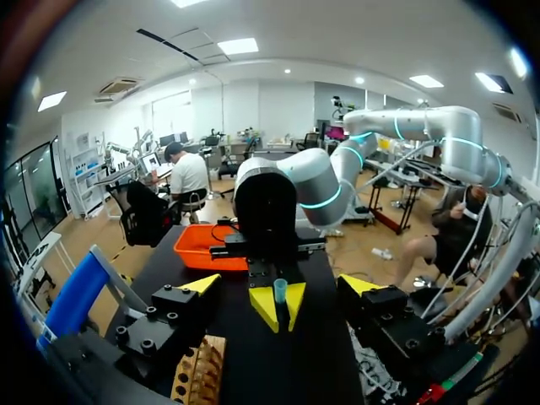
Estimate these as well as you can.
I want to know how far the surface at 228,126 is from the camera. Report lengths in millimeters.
approx. 4519 mm
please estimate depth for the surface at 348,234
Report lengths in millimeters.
approx. 2023 mm
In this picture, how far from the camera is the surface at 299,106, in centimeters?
approx. 440.7 cm
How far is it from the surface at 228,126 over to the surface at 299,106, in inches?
approx. 82.4 in
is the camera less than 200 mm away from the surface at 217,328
no
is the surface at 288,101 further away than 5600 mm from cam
no
